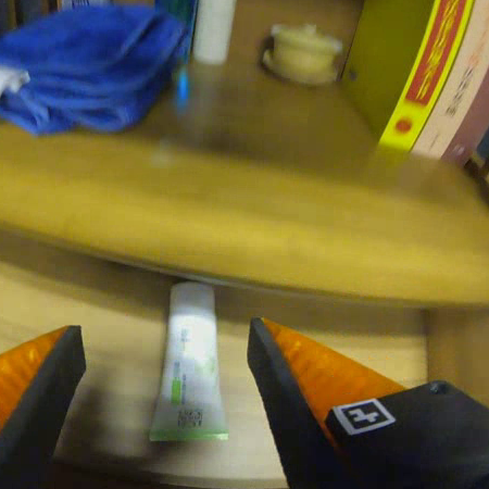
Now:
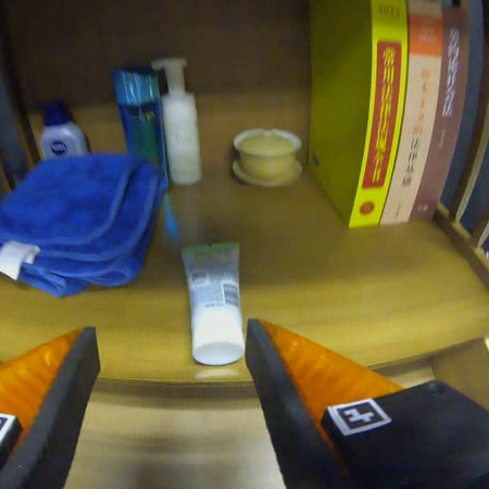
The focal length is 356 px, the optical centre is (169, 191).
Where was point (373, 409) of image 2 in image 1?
on the gripper
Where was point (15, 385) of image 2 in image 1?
on the gripper
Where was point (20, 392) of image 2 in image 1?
on the gripper
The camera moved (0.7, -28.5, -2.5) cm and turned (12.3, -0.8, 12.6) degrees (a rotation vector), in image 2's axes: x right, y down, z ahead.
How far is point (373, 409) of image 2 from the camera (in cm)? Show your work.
In image 1: it moves with the camera, so can't triangulate
Depth ≈ 6.6 cm
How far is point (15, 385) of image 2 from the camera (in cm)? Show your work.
In image 1: it moves with the camera, so can't triangulate
Depth ≈ 9.6 cm
